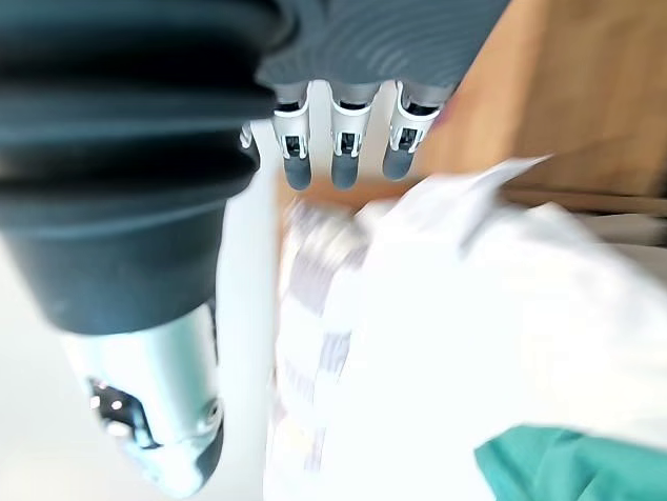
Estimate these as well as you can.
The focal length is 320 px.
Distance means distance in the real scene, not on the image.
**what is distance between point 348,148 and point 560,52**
54.7 centimeters.

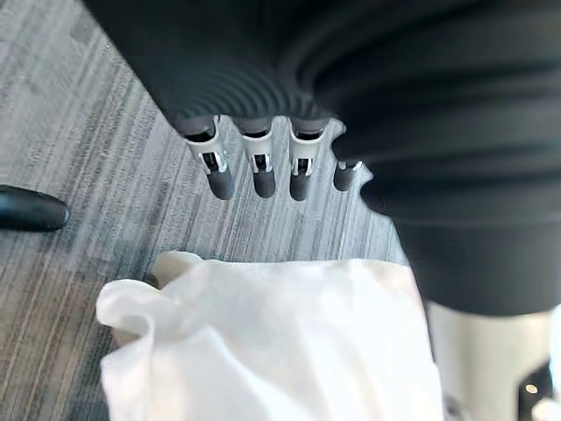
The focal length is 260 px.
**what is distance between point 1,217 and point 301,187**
48.4 centimeters.

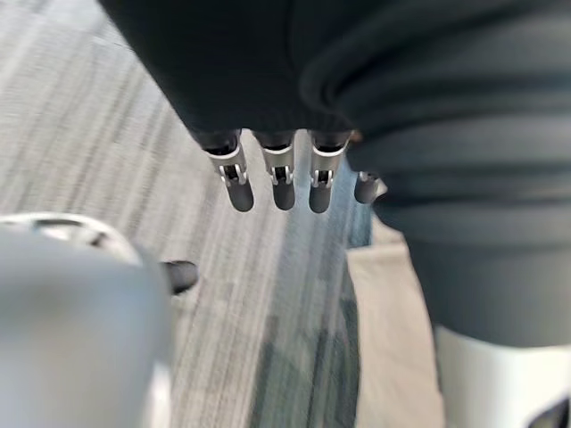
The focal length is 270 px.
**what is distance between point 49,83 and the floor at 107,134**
13.5 centimeters.

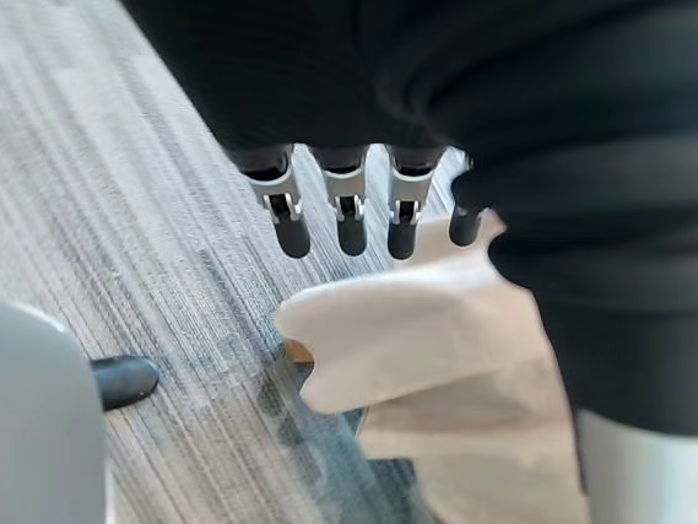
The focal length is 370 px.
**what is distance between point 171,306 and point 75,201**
18.0 centimeters.

